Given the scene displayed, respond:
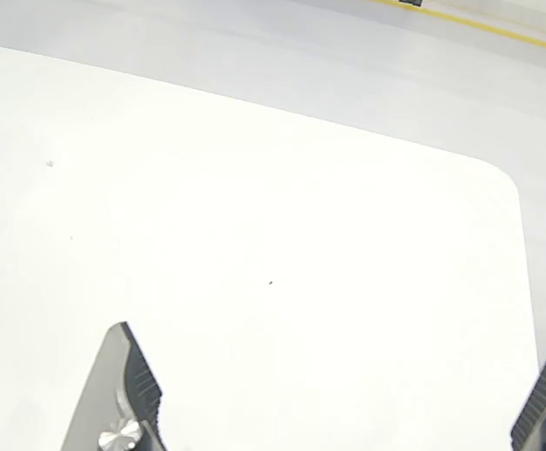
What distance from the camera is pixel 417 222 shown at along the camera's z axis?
16.24 inches

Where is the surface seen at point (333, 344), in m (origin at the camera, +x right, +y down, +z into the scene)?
(0.049, 0.089, 0.312)

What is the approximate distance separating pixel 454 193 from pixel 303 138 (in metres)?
0.182

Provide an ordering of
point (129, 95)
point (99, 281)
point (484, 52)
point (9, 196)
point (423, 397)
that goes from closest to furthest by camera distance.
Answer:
point (423, 397) → point (99, 281) → point (9, 196) → point (129, 95) → point (484, 52)

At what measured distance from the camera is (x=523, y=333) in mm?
324

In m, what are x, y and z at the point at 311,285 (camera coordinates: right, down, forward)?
(0.036, 0.049, 0.352)

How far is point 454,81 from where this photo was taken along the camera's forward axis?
2.115 metres

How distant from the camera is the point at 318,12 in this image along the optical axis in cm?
253.1

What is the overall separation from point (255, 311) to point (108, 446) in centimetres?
25.2

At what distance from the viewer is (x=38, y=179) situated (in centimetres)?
42.7

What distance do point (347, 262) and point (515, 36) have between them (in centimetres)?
289.1

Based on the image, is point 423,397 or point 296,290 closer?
point 423,397

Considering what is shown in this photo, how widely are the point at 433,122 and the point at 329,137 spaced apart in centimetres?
152.9

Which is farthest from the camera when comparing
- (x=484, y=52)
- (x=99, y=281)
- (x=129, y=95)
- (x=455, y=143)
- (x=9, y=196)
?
(x=484, y=52)

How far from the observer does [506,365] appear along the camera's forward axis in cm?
30.2

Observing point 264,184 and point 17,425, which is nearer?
point 17,425

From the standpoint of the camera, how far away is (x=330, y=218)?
0.411 metres

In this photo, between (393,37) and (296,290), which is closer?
(296,290)

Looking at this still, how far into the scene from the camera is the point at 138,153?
0.464 metres

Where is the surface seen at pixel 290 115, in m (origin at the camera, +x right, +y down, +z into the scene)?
(0.026, -0.133, 0.533)

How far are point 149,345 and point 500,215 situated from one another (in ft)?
1.210

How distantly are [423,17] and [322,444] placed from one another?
9.498 feet

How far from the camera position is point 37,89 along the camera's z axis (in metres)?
0.536
